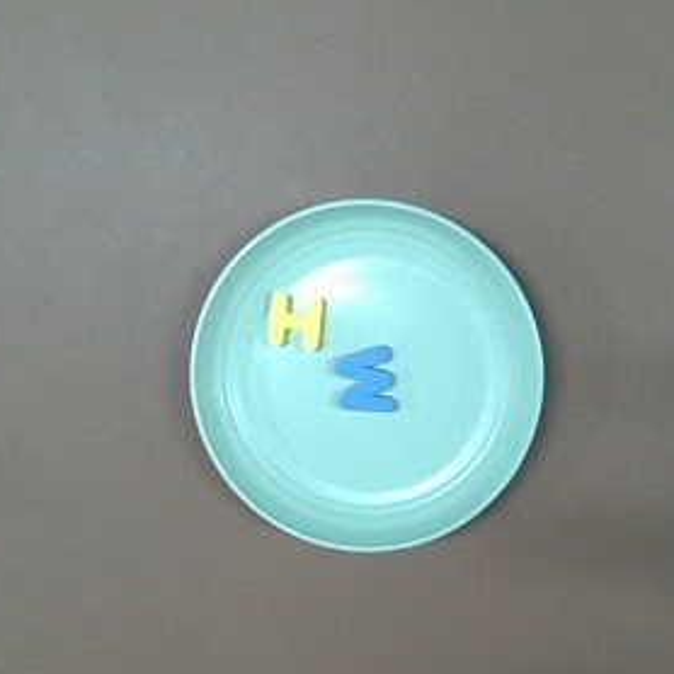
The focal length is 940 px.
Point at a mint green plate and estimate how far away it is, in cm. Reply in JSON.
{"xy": [367, 435], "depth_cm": 55.5}
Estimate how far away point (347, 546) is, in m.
0.548
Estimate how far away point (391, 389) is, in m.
0.549
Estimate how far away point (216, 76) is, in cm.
53.4
